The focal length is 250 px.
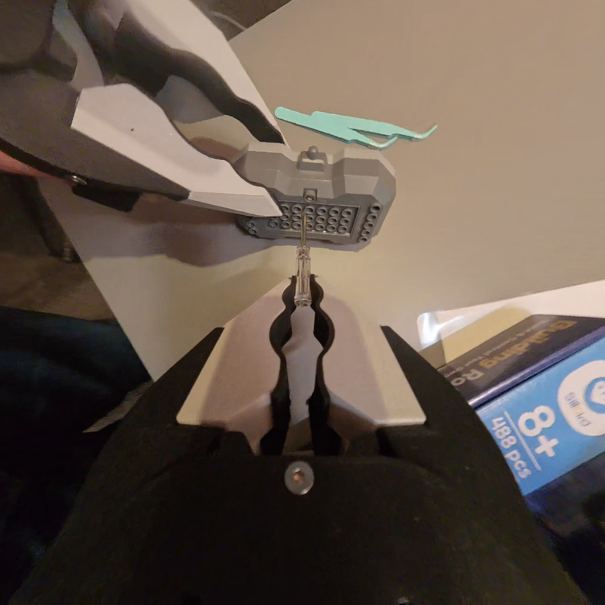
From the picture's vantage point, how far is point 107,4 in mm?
92

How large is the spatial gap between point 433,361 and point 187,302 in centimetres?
21.3

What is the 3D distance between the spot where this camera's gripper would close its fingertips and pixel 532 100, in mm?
238

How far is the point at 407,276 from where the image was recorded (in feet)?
0.69

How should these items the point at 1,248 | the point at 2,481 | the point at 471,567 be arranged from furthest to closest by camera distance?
the point at 1,248, the point at 2,481, the point at 471,567

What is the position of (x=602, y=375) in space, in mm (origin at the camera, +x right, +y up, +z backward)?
(180, -44, -152)

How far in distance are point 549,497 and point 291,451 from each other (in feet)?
0.56

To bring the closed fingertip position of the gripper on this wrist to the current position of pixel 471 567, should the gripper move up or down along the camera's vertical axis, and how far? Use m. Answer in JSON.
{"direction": "down", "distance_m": 0.056}

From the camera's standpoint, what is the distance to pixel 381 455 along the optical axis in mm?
60

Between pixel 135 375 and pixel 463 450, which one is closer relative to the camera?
pixel 463 450

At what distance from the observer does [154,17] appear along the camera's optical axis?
0.10 meters

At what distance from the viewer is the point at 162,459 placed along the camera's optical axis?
0.06 m

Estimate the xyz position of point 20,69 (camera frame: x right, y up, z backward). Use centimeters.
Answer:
(-8.1, 6.7, -7.3)

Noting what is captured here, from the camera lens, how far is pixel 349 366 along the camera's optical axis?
78 mm

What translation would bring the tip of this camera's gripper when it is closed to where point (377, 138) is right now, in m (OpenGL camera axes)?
(0.061, 0.119, -0.054)

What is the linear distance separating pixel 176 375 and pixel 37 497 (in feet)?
0.83

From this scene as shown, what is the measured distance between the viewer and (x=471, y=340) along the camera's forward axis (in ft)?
0.69

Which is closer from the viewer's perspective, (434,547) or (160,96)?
(434,547)

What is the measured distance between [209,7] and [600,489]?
43.6 cm

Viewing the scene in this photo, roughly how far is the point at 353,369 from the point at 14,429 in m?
0.34

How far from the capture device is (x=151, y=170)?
3.93 inches

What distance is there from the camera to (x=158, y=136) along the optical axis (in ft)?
0.33

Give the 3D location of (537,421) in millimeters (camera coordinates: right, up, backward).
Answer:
(142, -72, -154)

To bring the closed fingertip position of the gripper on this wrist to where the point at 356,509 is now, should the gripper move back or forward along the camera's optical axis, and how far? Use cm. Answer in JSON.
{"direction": "back", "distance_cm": 10.7}

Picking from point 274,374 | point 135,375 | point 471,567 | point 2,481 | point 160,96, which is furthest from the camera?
point 135,375

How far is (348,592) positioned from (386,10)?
0.33 metres

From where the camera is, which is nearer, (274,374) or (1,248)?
(274,374)
